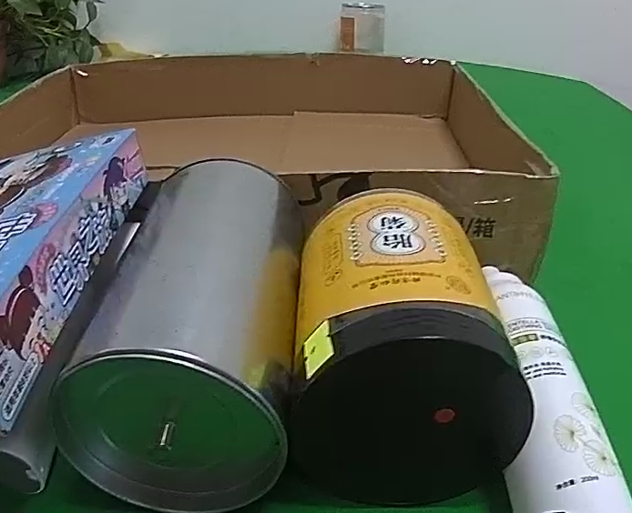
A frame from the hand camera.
Guess how far the black lid at (402, 344) is from the lens.
A: 130 mm
B: 59 mm
C: 88 mm
D: 192 mm
D
Depth to the white bottle at (566, 417), please.
A: 314 mm
B: 222 mm
B
how much further back is the point at (252, 1) compared to the point at (161, 405)
A: 886 mm
B: 606 mm
A
Now find how far the point at (482, 324) is from the silver tin at (188, 362).
A: 439 mm
B: 108 mm
C: 218 mm
B
How far from the camera would you say the silver tin at (188, 362) is?
A: 406 mm
B: 193 mm
B
closest to cam between the point at (482, 324) and the point at (218, 115)?
A: the point at (218, 115)
B: the point at (482, 324)
B
What depth would a depth sensor at the camera report for the point at (266, 112)?
A: 318 mm
B: 1449 mm
C: 3094 mm
D: 679 mm
D
